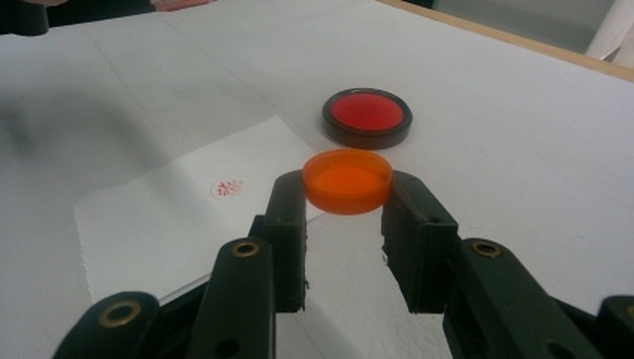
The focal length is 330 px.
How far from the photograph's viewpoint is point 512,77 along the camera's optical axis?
1.050 feet

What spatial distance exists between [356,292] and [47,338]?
0.453ft

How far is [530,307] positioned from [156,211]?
0.192m

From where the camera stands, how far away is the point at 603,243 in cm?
17.7

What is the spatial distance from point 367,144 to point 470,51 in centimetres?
22.4

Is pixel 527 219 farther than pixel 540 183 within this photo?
No

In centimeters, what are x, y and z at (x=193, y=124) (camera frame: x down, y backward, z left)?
(-4.3, -25.7, 9.7)

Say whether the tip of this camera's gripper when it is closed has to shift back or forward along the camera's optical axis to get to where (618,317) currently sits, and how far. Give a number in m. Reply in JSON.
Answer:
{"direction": "back", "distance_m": 0.061}

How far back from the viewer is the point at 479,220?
0.189 meters

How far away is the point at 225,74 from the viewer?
1.049 feet

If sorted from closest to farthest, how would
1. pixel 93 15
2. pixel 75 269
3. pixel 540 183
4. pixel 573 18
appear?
1. pixel 75 269
2. pixel 540 183
3. pixel 93 15
4. pixel 573 18

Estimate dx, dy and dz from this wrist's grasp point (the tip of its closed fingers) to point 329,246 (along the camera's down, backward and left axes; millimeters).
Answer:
(30, -63, 2)

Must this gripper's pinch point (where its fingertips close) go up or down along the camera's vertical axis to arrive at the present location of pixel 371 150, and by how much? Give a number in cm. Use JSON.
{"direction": "up", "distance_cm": 2.7}

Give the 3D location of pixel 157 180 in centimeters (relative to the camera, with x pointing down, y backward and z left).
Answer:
(0.1, -21.1, 10.3)

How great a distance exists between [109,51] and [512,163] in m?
0.406

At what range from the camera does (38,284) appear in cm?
15.9

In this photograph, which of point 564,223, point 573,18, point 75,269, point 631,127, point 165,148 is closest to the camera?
point 75,269

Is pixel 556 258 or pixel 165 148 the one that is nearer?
pixel 556 258

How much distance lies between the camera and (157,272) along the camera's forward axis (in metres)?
0.163

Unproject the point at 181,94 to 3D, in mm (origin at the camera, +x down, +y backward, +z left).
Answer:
(-75, -291, 121)

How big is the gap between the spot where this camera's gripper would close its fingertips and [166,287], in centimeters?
10.4

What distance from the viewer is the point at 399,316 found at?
0.148 metres

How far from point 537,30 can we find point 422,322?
1619mm

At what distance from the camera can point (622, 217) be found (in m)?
0.190

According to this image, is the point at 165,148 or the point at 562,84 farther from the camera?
the point at 562,84

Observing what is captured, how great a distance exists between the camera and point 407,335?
142 mm

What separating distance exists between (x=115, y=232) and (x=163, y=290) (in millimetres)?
52
